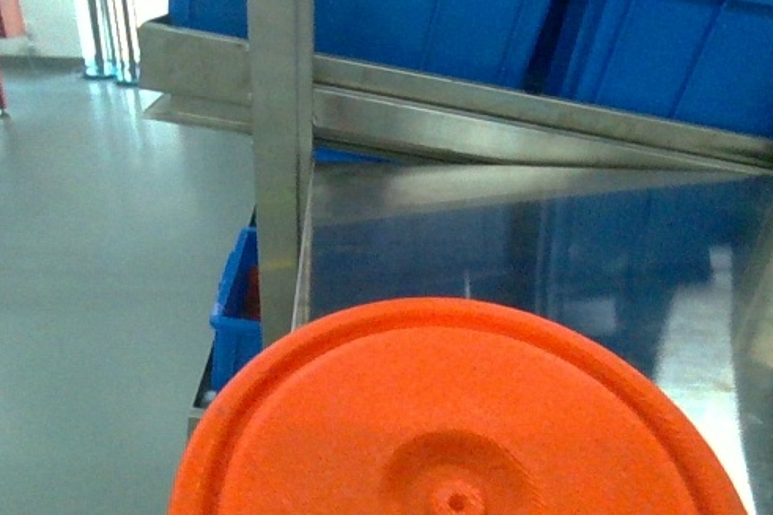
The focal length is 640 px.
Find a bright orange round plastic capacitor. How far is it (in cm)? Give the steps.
Location: (436, 489)
Endpoints: (173, 490), (734, 490)
Size in the image = 734 - 173 = 561 px
Physical size: about 5.8 cm
Distance = focal length * physical size / size in the image = 640 * 5.8 / 561 = 6.6 cm
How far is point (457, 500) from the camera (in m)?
0.067
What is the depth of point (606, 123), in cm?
73.3
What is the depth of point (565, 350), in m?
0.070
